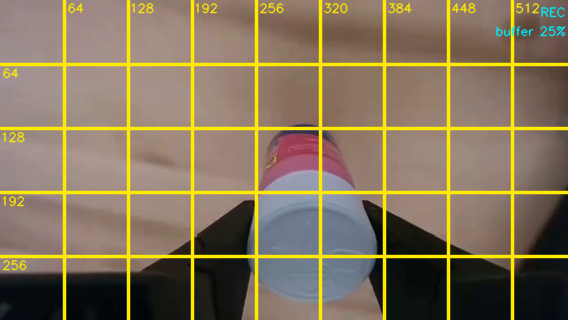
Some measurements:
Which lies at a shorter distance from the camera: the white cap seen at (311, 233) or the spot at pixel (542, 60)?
The white cap seen at (311, 233).
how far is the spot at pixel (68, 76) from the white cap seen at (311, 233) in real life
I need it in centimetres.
Approx. 16.8 cm.
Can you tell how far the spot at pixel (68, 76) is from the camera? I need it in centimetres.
Approx. 16.2 cm.
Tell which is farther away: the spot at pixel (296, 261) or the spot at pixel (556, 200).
The spot at pixel (556, 200).
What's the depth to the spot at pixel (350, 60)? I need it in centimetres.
Approx. 14.5 cm.
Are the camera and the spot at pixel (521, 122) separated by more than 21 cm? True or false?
False.
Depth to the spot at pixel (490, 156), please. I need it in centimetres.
Approx. 15.8 cm.
